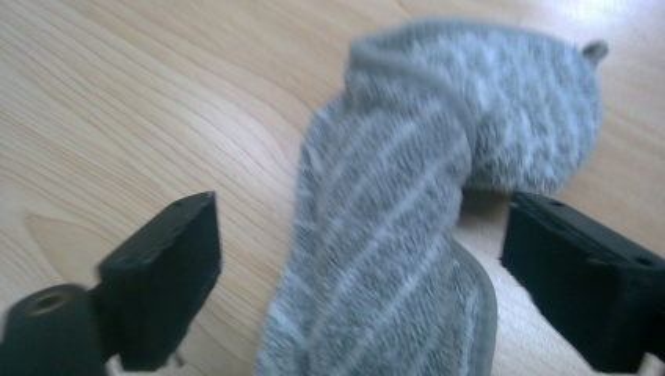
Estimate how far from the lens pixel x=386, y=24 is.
215 mm
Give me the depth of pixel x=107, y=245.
165 mm
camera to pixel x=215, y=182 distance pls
176 mm
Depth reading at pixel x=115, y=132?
189 mm
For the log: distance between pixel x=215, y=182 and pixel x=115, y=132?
69 mm
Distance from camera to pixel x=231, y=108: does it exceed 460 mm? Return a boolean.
false
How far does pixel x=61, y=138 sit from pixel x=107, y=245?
73 mm
